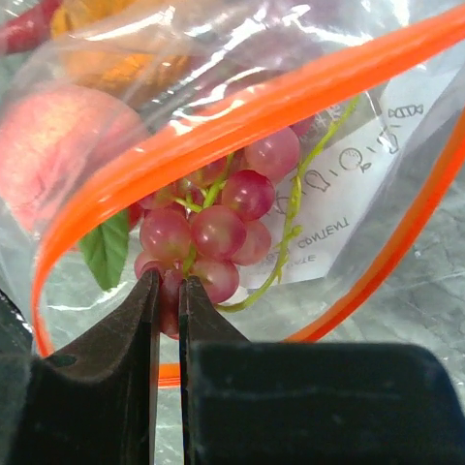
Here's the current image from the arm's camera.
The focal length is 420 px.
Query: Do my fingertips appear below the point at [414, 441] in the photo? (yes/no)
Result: No.
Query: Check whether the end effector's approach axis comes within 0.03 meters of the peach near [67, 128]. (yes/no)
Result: No.
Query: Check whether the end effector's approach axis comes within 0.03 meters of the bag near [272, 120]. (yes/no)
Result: No.
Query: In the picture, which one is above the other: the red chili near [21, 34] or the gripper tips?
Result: The red chili near [21, 34].
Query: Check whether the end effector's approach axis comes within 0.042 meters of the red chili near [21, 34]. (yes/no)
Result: No.
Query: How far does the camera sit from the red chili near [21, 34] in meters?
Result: About 0.193 meters.
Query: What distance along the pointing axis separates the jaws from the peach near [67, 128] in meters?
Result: About 0.046 meters.
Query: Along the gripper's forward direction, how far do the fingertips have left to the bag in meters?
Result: About 0.035 meters.
